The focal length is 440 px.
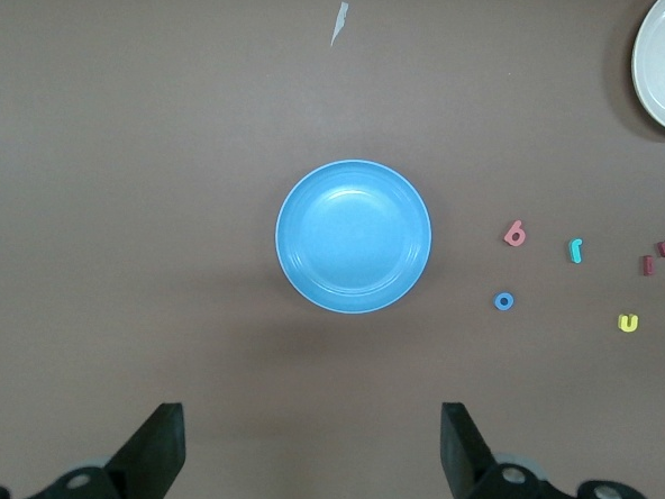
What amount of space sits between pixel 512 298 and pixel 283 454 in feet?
1.29

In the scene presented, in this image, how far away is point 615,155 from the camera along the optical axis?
1.852 feet

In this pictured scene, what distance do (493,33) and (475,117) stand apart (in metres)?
0.10

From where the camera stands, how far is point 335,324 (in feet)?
1.95

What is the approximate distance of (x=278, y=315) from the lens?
59.3cm

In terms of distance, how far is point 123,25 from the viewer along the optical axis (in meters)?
0.53

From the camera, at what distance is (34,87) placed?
543 mm

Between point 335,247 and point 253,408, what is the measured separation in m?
0.26

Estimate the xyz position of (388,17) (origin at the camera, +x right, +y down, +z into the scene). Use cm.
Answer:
(6.9, -28.8, 53.4)

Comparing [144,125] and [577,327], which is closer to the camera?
[144,125]

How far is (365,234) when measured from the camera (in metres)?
0.57

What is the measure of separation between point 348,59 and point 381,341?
372 mm

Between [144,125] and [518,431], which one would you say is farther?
[518,431]

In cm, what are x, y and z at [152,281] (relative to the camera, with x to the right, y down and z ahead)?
(-24.0, 4.3, 58.3)

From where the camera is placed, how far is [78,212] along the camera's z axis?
568mm

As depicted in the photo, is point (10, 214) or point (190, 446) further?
point (190, 446)

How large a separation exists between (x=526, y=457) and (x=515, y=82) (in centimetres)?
52.9

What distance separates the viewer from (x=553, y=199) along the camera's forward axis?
0.57 m

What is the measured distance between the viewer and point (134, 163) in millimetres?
559

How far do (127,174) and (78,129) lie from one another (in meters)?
0.08

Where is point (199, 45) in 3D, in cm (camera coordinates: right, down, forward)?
(-16.5, -25.2, 53.7)
